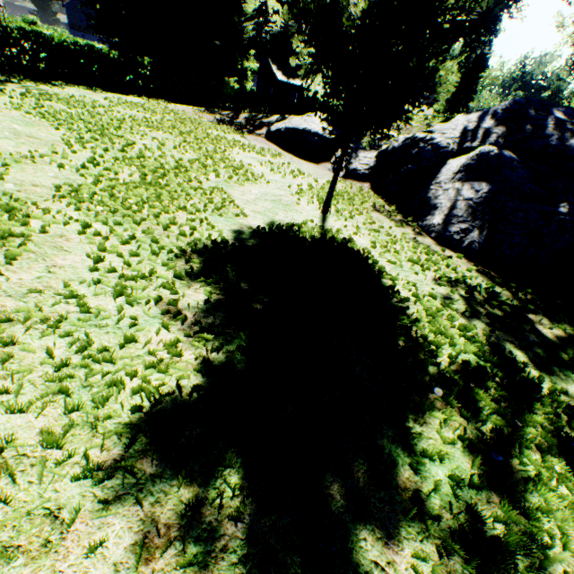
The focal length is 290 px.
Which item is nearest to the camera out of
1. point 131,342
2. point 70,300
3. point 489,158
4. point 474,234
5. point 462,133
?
point 131,342

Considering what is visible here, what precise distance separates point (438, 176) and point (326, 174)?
10.8 feet

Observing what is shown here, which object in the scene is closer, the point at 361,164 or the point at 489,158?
the point at 489,158

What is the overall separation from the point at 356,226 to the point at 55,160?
534cm

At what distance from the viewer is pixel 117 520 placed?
52.8 inches

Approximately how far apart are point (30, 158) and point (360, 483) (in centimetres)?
647

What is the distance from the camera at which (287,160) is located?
30.9 feet

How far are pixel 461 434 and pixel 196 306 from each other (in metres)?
2.43

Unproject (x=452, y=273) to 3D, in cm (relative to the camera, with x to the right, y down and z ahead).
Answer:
(275, -22, 477)

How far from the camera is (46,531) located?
1.24m

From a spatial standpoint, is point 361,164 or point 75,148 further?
point 361,164

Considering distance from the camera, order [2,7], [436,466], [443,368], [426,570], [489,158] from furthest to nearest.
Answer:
[2,7] > [489,158] > [443,368] > [436,466] > [426,570]

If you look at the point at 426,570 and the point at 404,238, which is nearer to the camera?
the point at 426,570

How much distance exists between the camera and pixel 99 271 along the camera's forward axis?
111 inches

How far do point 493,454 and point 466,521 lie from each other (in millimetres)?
616

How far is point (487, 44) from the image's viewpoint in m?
32.8

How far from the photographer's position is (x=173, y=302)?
8.62 feet

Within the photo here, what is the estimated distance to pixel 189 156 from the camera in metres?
7.05

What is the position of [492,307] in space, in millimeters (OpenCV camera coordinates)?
(2897, 284, 4039)

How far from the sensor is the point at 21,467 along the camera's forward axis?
1.39 m

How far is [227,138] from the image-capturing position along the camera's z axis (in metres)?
9.84

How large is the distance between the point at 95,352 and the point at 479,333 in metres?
3.97

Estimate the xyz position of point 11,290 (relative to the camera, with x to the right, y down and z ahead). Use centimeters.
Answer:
(-223, 3, 232)
